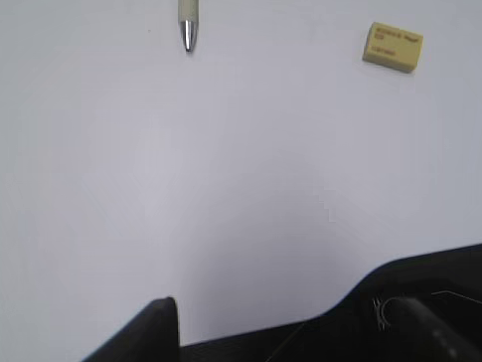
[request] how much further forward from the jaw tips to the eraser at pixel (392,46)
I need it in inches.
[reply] Approximately 8.3 in.
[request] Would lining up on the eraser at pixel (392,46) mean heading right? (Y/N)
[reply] Y
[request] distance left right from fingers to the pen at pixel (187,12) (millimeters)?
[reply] Looks like 54 mm left.
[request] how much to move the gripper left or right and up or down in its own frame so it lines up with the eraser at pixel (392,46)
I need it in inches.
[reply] Shift 2.7 in right and 2.1 in up.
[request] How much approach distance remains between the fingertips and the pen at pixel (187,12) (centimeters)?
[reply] The pen at pixel (187,12) is 21.0 cm ahead.
